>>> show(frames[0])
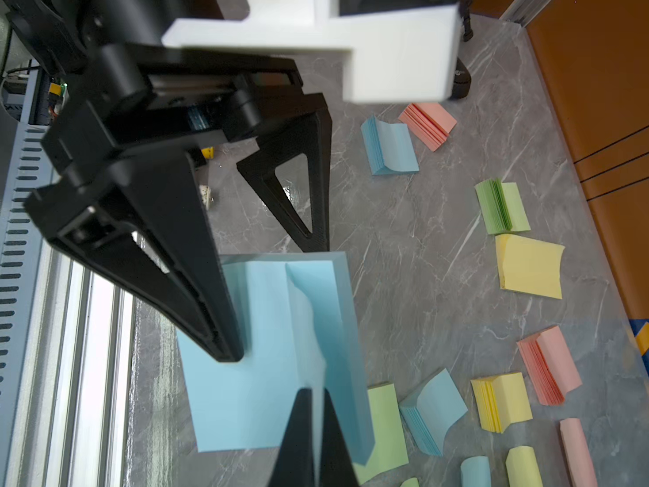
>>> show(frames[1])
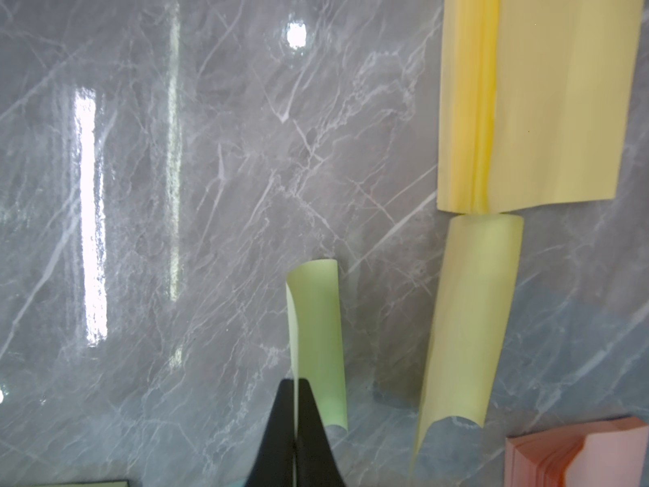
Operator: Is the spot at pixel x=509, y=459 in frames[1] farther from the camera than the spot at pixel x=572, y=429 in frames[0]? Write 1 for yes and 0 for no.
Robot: 0
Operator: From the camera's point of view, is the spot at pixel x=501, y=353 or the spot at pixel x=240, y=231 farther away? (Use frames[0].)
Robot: spot at pixel x=501, y=353
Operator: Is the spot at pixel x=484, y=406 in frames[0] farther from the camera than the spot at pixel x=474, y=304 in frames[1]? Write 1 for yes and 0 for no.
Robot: 1
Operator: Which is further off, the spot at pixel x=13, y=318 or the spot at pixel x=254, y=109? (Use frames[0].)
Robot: spot at pixel x=13, y=318
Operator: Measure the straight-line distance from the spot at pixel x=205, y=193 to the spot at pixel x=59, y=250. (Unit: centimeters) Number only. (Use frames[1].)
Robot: 6.7
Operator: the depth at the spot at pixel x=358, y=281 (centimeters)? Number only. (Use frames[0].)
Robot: 38.4
